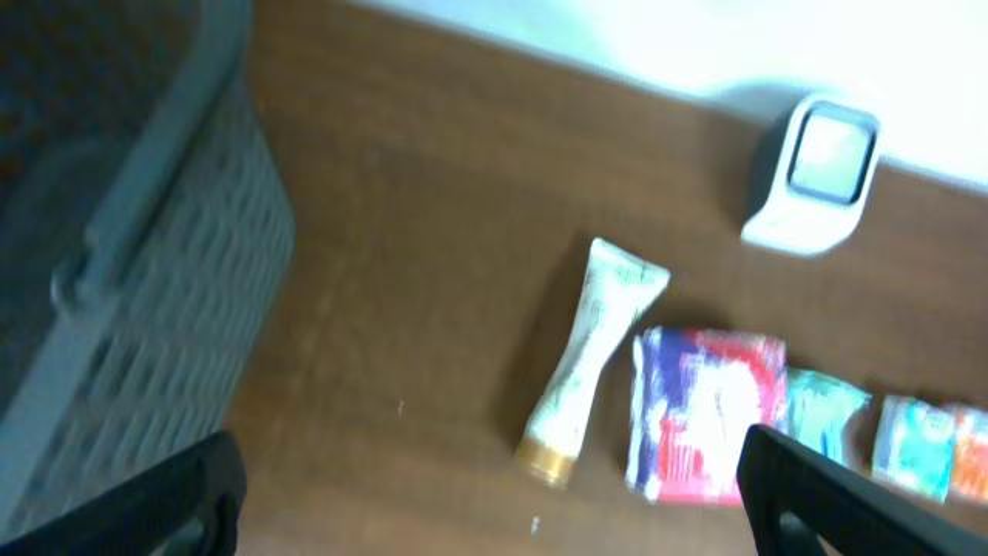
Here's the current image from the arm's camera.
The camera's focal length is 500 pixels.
forward end effector travel left to the grey basket located at (148, 224): 10.4 cm.
sideways offset of the grey basket located at (148, 224) from fingertips: 12.8 cm to the left.
wrist image vertical delta from the tool axis to the grey basket located at (148, 224): 0.9 cm up.
